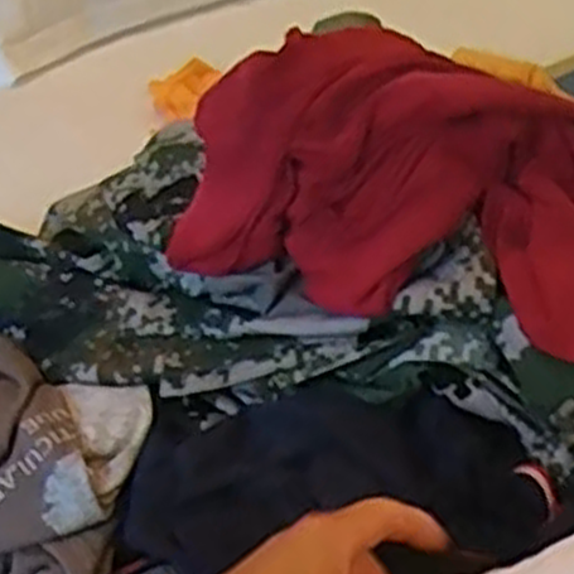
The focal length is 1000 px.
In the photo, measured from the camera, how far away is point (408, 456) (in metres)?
0.57

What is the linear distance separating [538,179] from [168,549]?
0.31 meters

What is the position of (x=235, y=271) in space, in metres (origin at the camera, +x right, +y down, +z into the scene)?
(-0.033, -0.009, 0.626)

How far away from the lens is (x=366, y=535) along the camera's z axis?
44.8 cm

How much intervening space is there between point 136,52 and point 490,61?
0.70m

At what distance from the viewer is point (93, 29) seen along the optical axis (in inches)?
52.34

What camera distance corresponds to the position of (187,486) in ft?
1.88

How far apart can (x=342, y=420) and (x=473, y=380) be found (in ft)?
0.27

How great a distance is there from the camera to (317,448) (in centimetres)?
58.7

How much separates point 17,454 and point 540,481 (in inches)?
12.21

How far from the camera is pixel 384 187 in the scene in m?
0.61

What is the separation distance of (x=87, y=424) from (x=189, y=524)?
0.10 metres

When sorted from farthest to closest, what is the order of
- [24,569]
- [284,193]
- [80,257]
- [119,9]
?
[119,9], [80,257], [284,193], [24,569]

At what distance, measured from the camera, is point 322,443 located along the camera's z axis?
0.59 m

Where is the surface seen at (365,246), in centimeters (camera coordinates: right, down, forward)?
(4.7, -2.4, 60.9)

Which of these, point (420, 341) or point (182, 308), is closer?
point (420, 341)

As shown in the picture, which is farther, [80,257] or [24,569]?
[80,257]

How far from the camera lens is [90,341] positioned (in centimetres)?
68.4

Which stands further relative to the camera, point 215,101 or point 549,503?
point 215,101

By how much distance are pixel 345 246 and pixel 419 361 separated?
8.4 cm

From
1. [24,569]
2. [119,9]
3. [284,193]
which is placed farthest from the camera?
[119,9]

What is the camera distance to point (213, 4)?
1421mm

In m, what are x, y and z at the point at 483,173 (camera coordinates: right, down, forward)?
(0.118, -0.068, 0.610)
